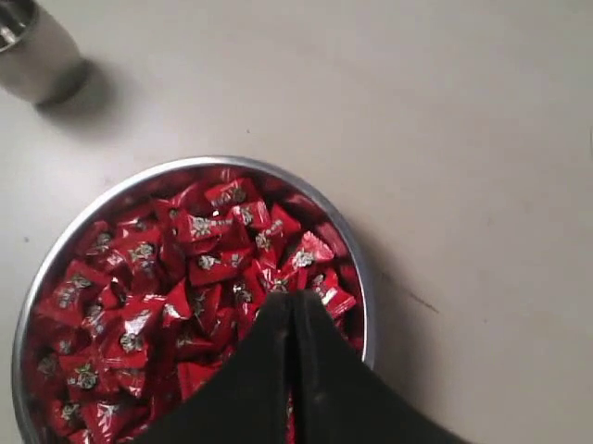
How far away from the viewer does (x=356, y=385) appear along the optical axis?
0.074 metres

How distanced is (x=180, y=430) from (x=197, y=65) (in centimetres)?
38.7

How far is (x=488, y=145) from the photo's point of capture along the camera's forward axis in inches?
13.10

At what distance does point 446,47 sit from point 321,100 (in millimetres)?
110

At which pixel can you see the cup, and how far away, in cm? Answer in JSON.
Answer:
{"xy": [32, 52], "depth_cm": 36.6}

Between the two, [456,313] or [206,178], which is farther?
[206,178]

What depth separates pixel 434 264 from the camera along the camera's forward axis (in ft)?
1.004

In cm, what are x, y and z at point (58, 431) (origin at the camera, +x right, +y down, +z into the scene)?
(-14.4, 14.0, 28.1)

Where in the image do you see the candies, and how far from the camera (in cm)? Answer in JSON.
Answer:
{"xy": [176, 296], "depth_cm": 27.8}

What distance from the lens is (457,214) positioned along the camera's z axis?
1.038 feet

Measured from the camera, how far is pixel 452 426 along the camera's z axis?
0.888 ft

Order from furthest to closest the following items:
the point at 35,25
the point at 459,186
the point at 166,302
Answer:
the point at 35,25 > the point at 459,186 > the point at 166,302

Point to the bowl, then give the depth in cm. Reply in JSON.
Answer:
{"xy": [56, 250], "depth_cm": 31.6}

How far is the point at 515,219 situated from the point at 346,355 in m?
0.265

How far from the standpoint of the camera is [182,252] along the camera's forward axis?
29.8 cm

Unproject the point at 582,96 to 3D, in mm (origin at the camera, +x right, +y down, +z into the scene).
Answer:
(210, -77, 337)

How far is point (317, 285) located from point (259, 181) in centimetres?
8.3

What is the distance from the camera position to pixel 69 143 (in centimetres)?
39.6

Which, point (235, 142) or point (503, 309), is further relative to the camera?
point (235, 142)

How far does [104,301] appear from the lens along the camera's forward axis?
0.971 ft
